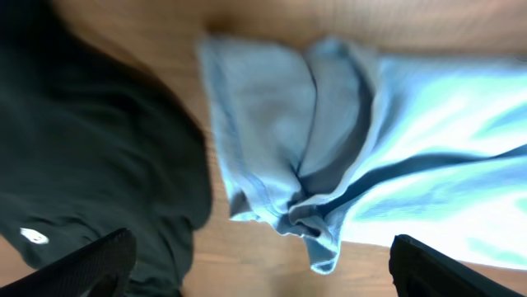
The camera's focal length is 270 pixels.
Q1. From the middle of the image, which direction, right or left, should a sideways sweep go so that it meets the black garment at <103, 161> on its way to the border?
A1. left

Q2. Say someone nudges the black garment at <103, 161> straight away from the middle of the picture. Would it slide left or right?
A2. left

